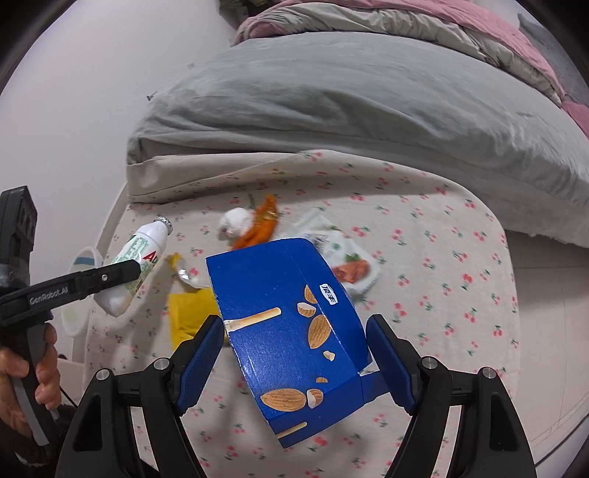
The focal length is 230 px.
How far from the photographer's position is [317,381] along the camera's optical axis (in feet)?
0.296

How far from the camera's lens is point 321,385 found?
8.9 cm

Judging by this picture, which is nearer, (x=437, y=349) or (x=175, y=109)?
(x=437, y=349)

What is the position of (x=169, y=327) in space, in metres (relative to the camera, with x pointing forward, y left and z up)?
(0.217, 0.142, -0.077)

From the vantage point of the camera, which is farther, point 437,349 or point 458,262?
point 458,262

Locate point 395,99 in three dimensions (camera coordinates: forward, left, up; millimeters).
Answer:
(191, -113, 180)

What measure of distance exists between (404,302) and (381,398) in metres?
0.090

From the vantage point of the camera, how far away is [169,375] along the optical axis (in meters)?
0.066

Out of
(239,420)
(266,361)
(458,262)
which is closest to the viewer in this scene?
(266,361)

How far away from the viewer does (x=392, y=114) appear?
190 mm

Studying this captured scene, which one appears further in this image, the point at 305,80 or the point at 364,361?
the point at 305,80

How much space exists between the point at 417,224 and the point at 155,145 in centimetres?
33.2

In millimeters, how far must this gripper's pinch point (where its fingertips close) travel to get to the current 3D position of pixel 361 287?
84

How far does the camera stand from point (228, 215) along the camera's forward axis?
236 mm

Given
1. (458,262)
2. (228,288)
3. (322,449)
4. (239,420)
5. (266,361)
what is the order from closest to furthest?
(266,361)
(228,288)
(322,449)
(239,420)
(458,262)

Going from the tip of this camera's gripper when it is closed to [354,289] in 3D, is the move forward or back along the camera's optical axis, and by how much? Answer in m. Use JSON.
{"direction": "forward", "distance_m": 0.060}

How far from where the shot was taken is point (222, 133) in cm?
22.2

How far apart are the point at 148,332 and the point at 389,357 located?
0.847 ft

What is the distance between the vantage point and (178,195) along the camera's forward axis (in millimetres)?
282

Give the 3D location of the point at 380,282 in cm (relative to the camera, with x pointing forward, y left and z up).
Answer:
(20.3, -7.9, -2.3)

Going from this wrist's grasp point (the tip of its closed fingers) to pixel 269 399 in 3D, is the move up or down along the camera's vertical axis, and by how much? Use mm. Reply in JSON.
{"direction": "down", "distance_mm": 24}

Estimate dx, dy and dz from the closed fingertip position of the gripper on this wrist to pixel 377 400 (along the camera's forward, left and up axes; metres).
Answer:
(0.029, -0.069, -0.086)

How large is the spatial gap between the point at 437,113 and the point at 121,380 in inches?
13.34

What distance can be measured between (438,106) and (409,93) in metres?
0.039

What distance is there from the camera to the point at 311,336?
0.104 metres

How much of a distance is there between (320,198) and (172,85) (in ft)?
0.946

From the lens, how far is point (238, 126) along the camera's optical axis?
218 millimetres
